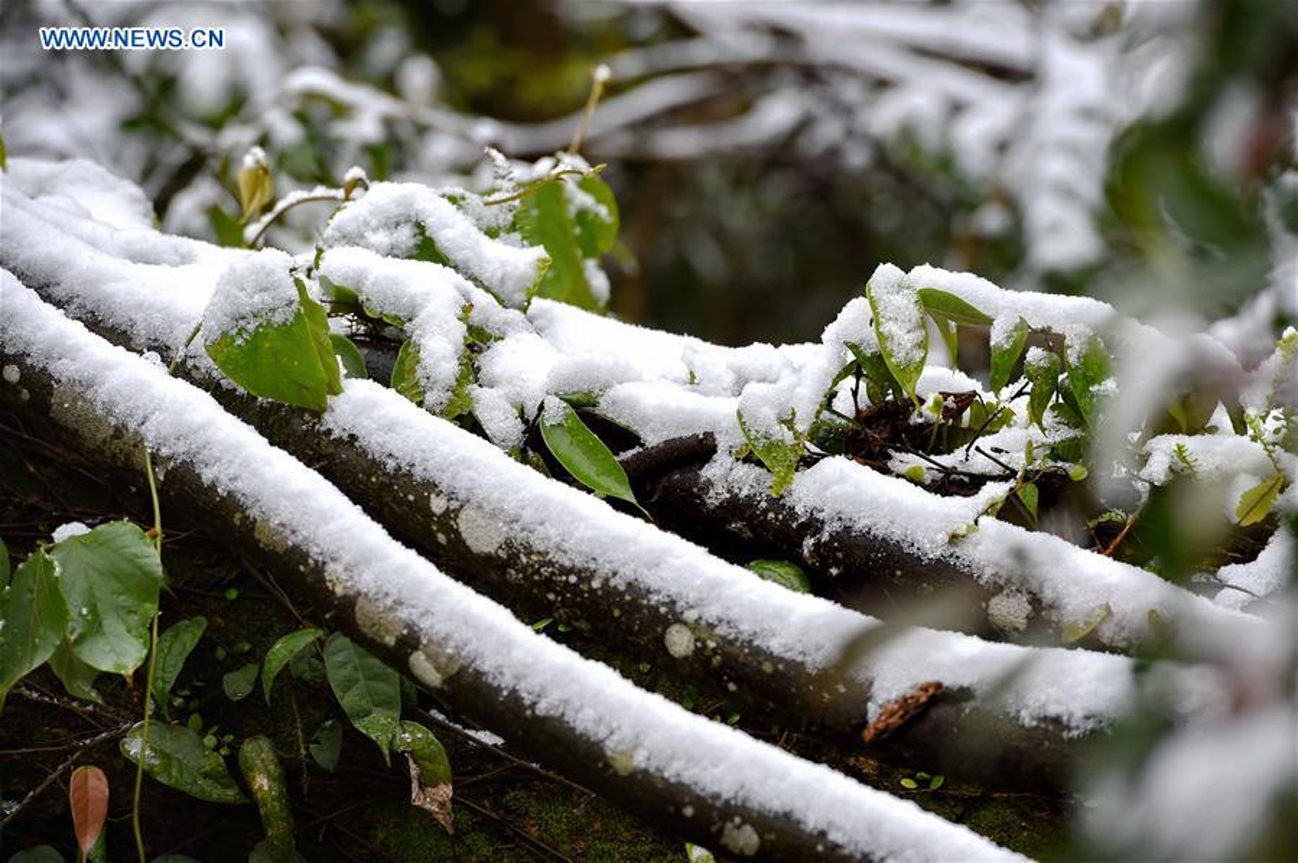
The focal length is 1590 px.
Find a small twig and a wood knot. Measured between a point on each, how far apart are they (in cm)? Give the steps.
Small twig: pixel (506, 754), depth ~ 72.3 cm
Wood knot: pixel (901, 712), depth ~ 59.6 cm
Gap across the image ~ 16.5 cm
Depth gap = 72.3 - 59.6 = 12.7 cm
Distance = sqrt(gap across the image**2 + depth gap**2) = sqrt(16.5**2 + 12.7**2) = 20.8 cm
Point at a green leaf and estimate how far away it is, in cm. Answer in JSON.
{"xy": [110, 593], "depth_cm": 65.6}
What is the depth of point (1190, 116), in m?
0.388
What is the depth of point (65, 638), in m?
0.664
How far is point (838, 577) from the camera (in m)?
0.702
